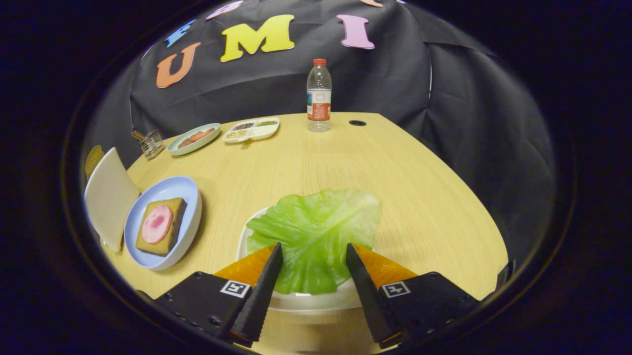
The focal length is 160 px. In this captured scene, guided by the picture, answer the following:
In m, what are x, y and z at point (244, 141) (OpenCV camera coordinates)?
(-0.211, -0.128, 0.394)

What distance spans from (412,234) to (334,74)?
0.756 metres

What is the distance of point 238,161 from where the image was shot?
1.027 ft

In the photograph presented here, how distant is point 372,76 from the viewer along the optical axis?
22.69 inches

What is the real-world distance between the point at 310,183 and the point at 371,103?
0.678m

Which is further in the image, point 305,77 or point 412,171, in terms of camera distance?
point 305,77

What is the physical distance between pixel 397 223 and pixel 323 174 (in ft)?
0.502

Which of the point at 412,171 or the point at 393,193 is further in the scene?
the point at 412,171

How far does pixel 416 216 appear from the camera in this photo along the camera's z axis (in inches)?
7.61

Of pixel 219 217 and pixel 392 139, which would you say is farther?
pixel 392 139

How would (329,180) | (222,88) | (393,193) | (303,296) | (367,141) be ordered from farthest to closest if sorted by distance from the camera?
(222,88) > (367,141) > (329,180) > (393,193) > (303,296)

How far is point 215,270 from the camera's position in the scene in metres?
0.126

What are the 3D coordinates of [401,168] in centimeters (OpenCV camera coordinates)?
(15.8, -2.9, 28.3)

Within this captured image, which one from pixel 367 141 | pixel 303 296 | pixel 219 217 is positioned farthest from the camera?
pixel 367 141

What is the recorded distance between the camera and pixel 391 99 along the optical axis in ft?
2.134

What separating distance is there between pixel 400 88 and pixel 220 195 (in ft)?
2.920

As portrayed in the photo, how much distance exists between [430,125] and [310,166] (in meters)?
0.778

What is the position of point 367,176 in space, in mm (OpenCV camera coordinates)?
(80, -9, 266)

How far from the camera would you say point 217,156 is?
1.098 feet

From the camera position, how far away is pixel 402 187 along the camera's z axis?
0.241 meters

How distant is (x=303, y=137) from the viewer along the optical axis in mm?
390

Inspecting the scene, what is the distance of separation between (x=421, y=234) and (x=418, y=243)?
1.7cm

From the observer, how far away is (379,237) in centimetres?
17.3
